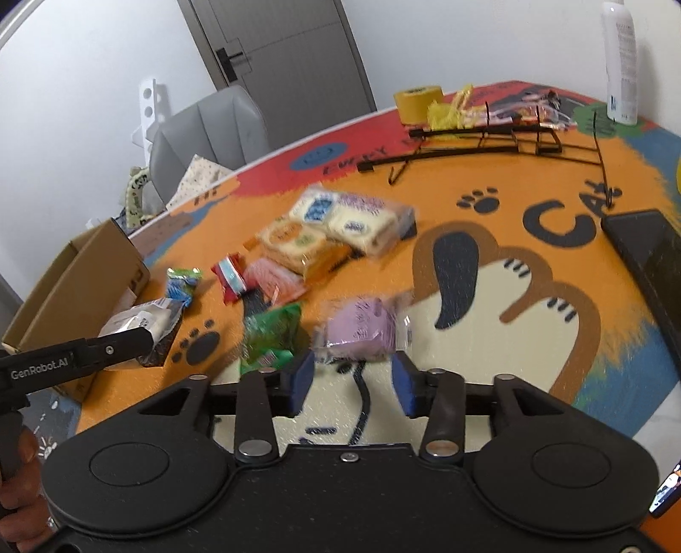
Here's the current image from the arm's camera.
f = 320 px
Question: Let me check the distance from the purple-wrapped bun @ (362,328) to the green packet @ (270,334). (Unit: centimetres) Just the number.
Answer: 5.8

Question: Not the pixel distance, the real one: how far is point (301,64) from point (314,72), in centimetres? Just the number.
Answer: 9.5

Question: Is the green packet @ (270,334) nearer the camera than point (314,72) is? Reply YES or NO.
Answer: YES

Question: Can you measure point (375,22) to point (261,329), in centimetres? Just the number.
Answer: 166.1

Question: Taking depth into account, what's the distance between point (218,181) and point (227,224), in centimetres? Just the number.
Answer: 22.6

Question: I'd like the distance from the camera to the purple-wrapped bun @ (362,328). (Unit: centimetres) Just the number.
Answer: 18.2

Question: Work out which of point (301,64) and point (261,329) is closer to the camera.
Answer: point (261,329)

